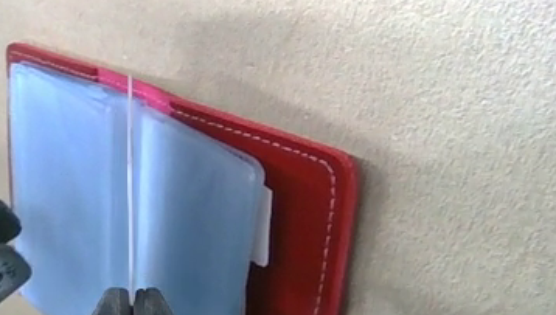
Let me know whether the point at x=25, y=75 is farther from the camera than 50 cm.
No.
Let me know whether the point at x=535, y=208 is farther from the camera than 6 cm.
Yes.
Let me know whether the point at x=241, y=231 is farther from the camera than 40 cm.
No.
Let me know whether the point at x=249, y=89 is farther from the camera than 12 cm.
Yes.
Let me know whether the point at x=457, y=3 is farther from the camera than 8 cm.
Yes.
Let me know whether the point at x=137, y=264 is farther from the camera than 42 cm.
No.
